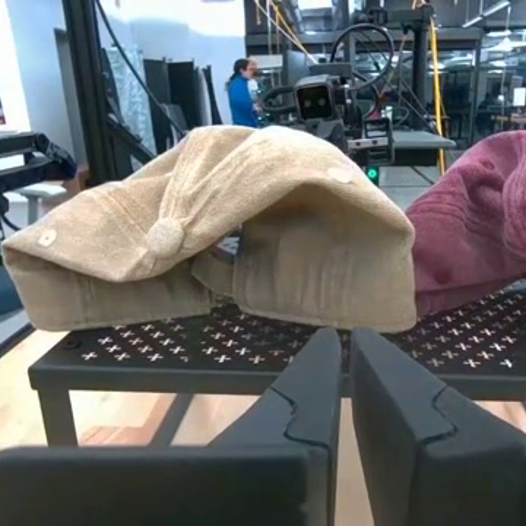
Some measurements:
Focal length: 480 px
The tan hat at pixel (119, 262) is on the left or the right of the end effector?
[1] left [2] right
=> [1] left
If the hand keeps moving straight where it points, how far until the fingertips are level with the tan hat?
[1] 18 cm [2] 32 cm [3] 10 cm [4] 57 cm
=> [3] 10 cm
